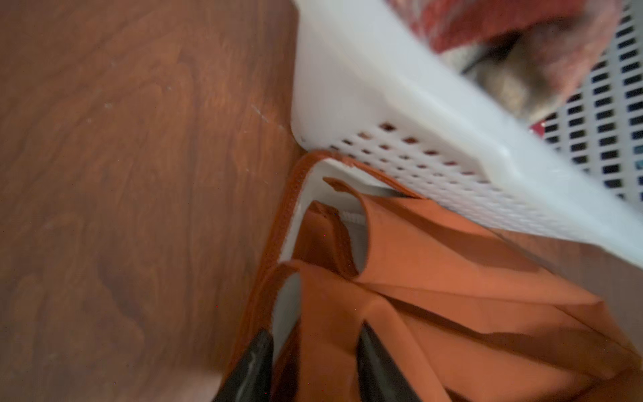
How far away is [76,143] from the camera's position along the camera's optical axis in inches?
4.04

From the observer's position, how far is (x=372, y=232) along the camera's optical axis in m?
0.101

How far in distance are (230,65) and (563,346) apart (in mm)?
352

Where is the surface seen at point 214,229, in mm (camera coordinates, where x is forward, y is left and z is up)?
(120, 55, -12)

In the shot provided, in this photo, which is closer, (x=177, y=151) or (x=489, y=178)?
(x=489, y=178)

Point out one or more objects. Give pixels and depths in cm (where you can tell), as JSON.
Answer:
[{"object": "skirt", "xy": [452, 278], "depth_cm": 12.5}, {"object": "basket wall", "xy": [383, 104]}]

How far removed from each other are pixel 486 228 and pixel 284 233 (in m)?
0.177

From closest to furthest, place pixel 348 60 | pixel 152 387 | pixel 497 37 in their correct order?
1. pixel 348 60
2. pixel 497 37
3. pixel 152 387

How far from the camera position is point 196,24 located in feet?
0.432

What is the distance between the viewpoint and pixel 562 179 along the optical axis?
6.5 centimetres

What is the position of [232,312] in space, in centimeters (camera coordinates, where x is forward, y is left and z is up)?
(11.8, 4.4, -5.2)

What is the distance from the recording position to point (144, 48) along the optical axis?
11.9 centimetres

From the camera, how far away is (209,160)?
0.408 feet

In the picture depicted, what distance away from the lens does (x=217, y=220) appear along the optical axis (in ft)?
0.399

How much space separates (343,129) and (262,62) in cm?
9.0

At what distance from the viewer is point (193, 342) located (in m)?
0.110

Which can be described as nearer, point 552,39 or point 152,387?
point 552,39
